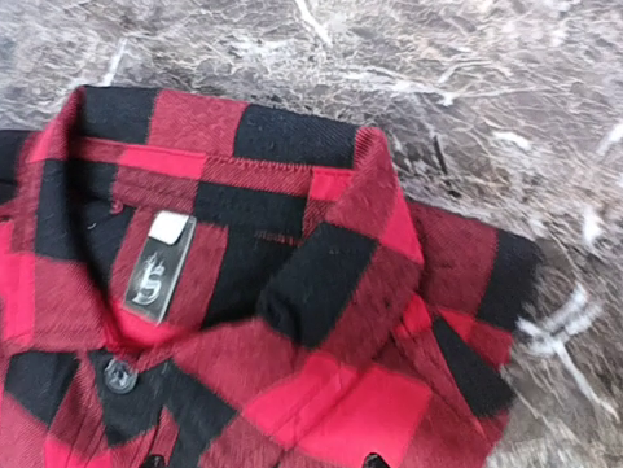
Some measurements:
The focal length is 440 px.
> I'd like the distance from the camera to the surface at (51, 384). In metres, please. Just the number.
0.145
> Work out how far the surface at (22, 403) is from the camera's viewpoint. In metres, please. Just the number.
0.146
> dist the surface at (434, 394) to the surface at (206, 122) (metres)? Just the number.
0.119
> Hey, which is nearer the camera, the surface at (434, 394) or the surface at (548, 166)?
surface at (434, 394)
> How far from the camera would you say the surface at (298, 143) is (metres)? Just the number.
0.141
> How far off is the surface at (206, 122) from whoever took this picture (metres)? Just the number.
0.148
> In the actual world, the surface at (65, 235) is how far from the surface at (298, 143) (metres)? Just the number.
0.093
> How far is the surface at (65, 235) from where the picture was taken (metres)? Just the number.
0.149
